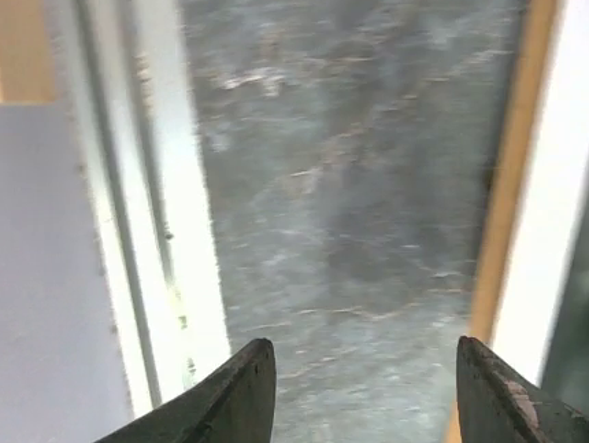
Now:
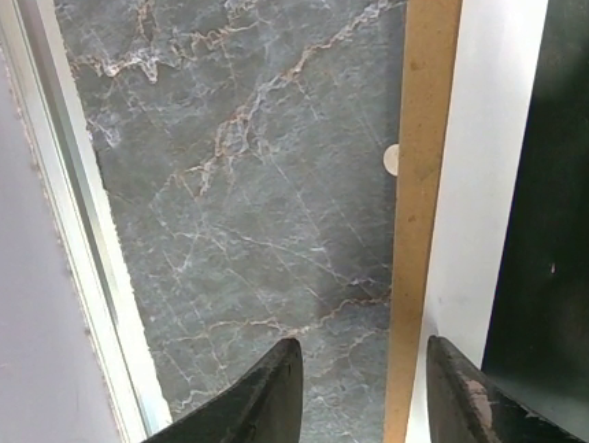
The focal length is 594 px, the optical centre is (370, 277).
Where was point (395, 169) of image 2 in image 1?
[489, 182]
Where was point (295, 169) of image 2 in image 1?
[398, 178]
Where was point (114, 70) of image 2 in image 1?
[233, 84]
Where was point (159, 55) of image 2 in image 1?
[282, 74]
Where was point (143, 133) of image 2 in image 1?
[253, 140]
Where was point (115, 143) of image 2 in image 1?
[223, 147]
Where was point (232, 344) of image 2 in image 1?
[314, 330]
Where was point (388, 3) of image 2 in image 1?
[497, 50]
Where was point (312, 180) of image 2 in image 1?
[413, 187]
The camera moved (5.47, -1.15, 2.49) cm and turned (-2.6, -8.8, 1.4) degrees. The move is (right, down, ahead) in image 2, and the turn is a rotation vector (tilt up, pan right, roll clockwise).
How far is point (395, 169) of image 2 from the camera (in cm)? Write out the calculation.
Same point in image 1: (489, 182)
Lens distortion: small
Corrected for the turn = (489, 182) rotated by (2.6, 8.8, -1.4) degrees = (586, 145)
Shift in x = 586 - 395 = 191 px
Pixels from centre = 586 - 370 = 216 px
Depth = (focal length * move right - pixels from centre * move ahead) / shift = (594 * 5.47 - 216 * 2.49) / 191 = (3249.18 - 537.84) / 191 = 2711.34 / 191 = 14.2 cm
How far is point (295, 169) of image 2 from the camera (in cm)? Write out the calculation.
Same point in image 1: (398, 178)
Lens distortion: small
Corrected for the turn = (398, 178) rotated by (2.6, 8.8, -1.4) degrees = (489, 146)
Shift in x = 489 - 295 = 194 px
Pixels from centre = 489 - 370 = 119 px
Depth = (focal length * move right - pixels from centre * move ahead) / shift = (594 * 5.47 - 119 * 2.49) / 194 = (3249.18 - 296.31) / 194 = 2952.87 / 194 = 15.2 cm
